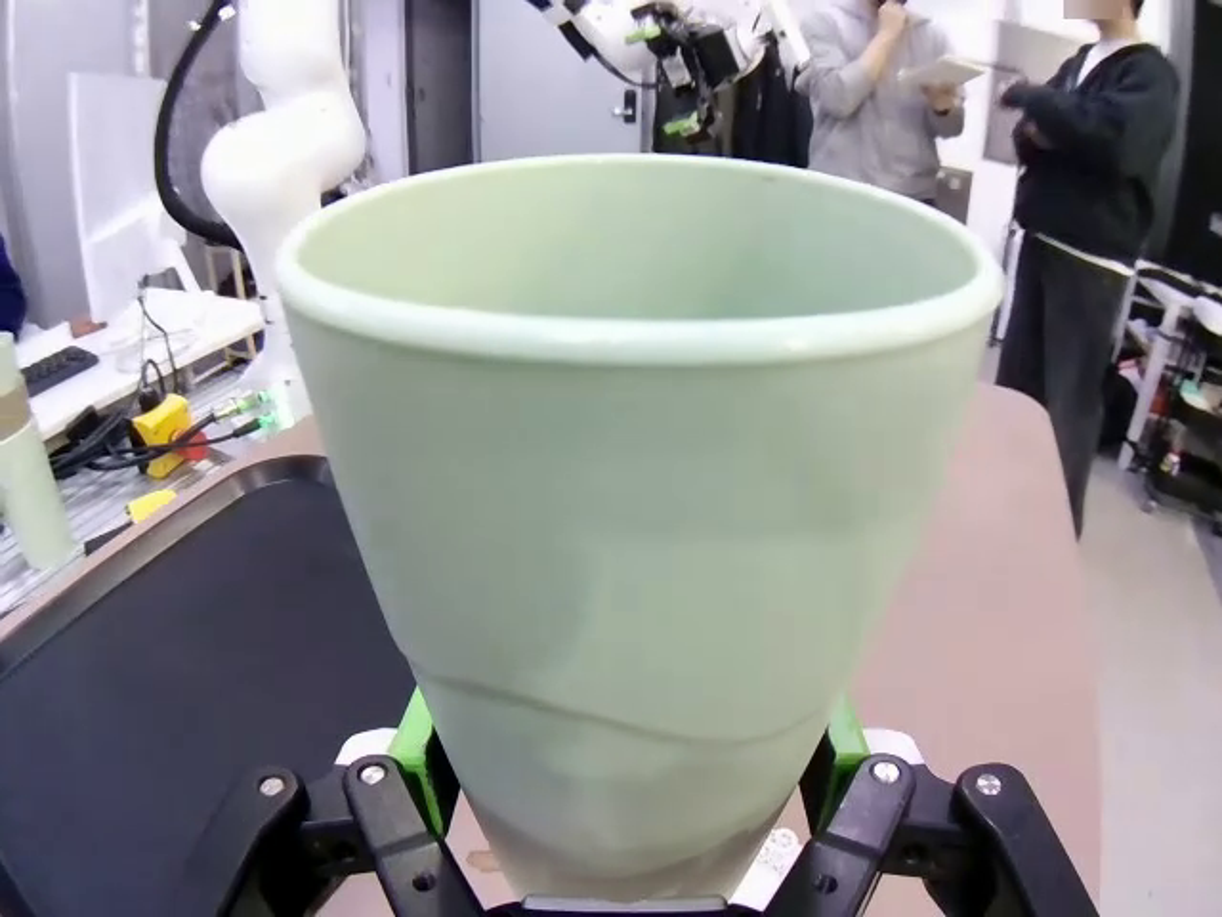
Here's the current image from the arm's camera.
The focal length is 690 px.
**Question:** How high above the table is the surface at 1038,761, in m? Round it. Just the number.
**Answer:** 0.00

